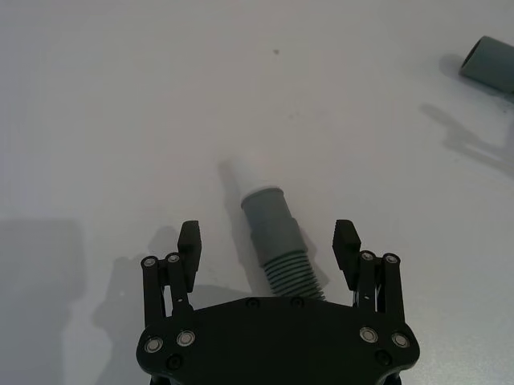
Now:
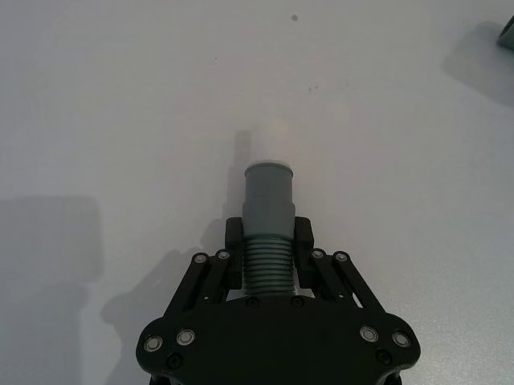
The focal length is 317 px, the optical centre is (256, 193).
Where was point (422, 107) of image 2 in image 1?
[393, 131]
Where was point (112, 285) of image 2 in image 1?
[104, 292]
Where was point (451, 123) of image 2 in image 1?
[419, 145]
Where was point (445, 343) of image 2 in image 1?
hidden
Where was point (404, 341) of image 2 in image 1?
on the gripper
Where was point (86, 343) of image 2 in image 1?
[78, 346]
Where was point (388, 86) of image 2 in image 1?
[361, 111]
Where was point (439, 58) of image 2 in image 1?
[409, 87]
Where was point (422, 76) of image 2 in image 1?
[393, 102]
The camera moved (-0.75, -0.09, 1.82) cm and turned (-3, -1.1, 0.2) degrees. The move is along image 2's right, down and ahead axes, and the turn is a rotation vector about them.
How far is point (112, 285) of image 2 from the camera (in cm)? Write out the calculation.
Same point in image 1: (104, 292)
Lens distortion: small
With the camera's turn undone = (104, 292) rotated by (3, 1.1, -0.2) degrees = (114, 274)
Shift in y = 274 - 285 = -11 px
Pixels from centre = 274 - 193 = 81 px
Depth = (focal length × move down - pixels from centre × move ahead) / shift = (317 × (-0.09) - 81 × 1.82) / (-11) = (-28.53 - 147.42) / (-11) = -175.95 / (-11) = 16.0 cm
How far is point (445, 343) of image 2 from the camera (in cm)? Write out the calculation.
Same point in image 1: hidden, so can't triangulate
Estimated depth ≈ 16.9 cm
